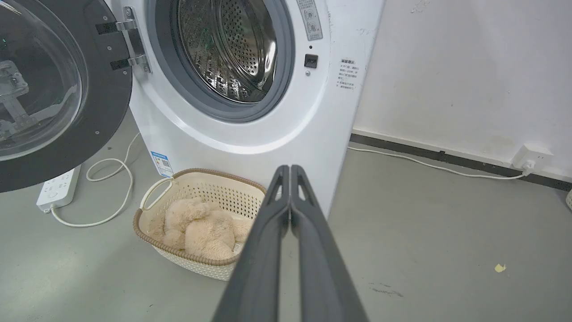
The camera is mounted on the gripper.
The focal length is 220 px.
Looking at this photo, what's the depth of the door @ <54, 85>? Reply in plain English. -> Its depth is about 15.3 inches.
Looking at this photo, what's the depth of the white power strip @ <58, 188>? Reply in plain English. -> Its depth is about 29.0 inches.
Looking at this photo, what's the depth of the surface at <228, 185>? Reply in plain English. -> Its depth is about 25.1 inches.
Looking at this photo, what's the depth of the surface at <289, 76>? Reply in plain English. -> Its depth is about 16.8 inches.
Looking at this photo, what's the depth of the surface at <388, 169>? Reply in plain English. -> Its depth is about 35.8 inches.
